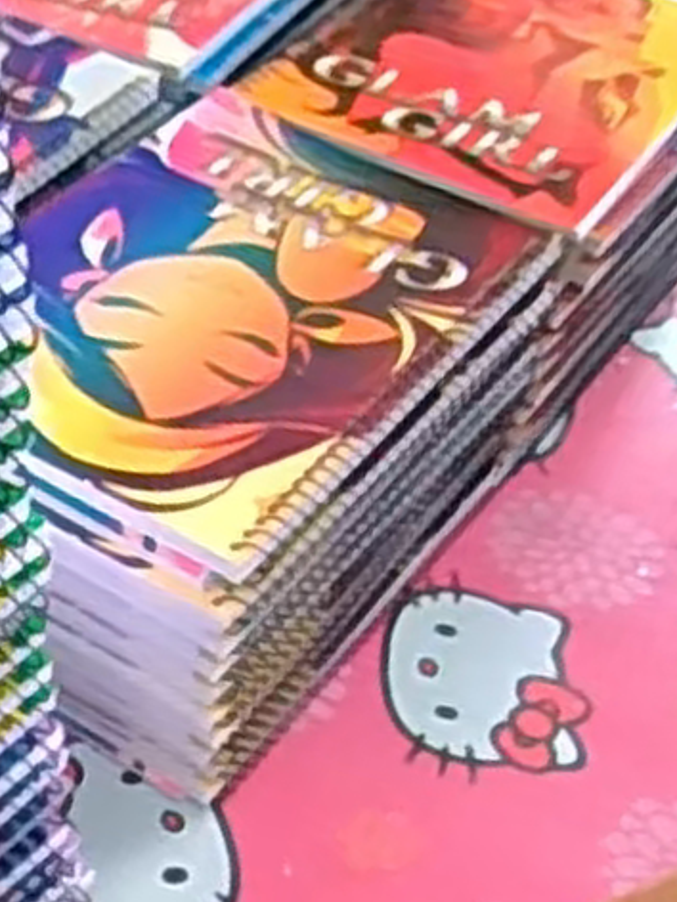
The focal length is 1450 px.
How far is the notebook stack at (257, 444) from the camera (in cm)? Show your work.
Edges: (221, 88), (217, 792)
True size: about 25.2 cm
Size in the image = sqrt((221 - 217)^2 + (792 - 88)^2) = 704 px
Depth = focal length * true size / size in the image = 1450 * 25.2 / 704 = 51.9 cm
